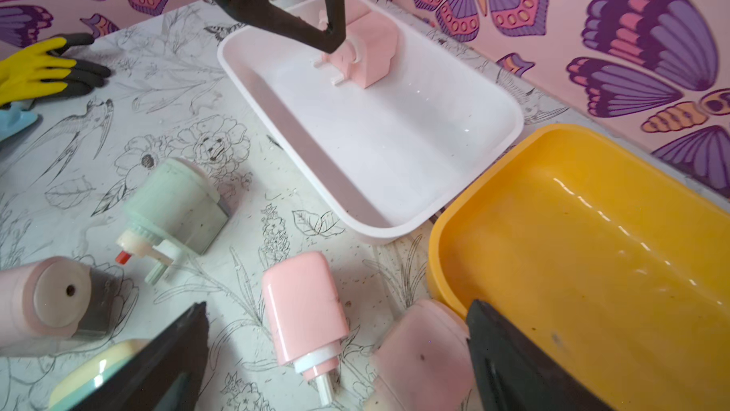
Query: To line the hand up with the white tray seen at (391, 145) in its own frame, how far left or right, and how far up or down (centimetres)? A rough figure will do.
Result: It's 7 cm right and 5 cm down.
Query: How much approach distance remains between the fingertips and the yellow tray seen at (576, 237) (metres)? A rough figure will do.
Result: About 0.17 m along the axis.
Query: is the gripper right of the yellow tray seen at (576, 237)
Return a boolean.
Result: False
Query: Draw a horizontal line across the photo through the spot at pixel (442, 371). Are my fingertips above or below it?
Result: In the photo, the fingertips are above the spot at pixel (442, 371).
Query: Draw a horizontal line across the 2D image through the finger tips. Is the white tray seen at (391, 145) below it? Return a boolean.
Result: False.
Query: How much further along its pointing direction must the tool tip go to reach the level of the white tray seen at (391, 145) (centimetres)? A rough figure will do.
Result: I'd say 28 cm.
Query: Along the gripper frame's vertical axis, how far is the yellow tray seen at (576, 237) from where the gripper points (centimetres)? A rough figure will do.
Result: Move the gripper 11 cm down.
